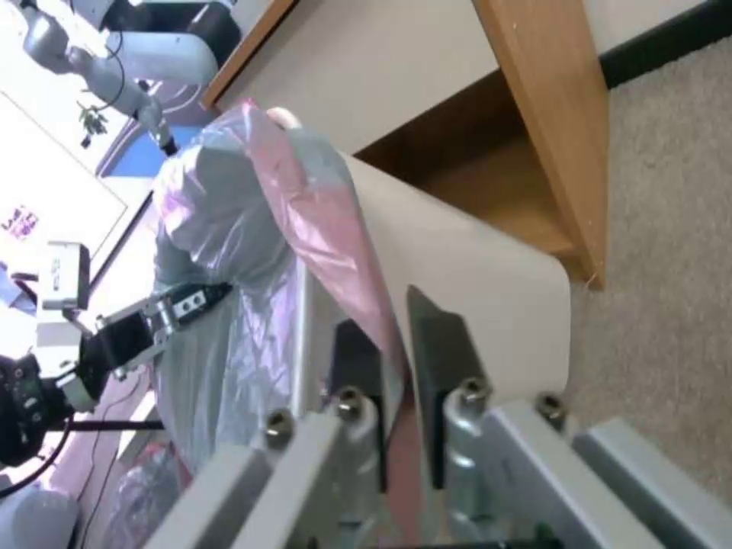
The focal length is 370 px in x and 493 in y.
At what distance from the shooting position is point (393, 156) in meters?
0.839

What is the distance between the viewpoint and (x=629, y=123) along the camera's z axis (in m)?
0.611

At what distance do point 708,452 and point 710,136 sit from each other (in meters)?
0.344

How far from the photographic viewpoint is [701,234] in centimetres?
46.3

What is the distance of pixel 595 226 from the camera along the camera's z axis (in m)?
0.504

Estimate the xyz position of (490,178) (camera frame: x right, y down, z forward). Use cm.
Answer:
(21.5, -12.7, 64.6)

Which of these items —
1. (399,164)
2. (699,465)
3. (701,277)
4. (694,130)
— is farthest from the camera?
(399,164)

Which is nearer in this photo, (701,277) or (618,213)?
(701,277)

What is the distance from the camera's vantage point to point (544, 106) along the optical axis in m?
0.406

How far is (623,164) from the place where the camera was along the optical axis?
1.909 ft

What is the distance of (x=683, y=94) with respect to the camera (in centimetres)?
57.0

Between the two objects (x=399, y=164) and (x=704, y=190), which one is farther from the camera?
(x=399, y=164)

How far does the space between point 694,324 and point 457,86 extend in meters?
0.343

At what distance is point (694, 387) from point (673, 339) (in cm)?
4.8

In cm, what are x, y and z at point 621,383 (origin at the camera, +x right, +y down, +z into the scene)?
(30.5, 9.8, 44.2)

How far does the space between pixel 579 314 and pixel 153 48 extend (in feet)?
4.806

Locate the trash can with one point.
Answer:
(473, 282)

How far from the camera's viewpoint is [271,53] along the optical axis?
439 millimetres
